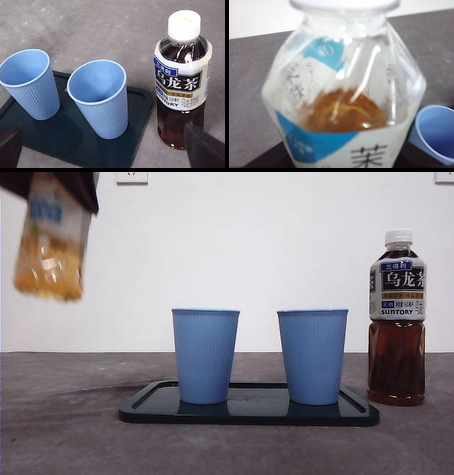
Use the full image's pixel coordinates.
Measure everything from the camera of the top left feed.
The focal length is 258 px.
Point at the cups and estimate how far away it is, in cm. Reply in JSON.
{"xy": [29, 82], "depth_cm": 37.4}
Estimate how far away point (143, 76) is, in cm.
48.6
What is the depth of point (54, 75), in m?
0.53
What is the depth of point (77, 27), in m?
0.63
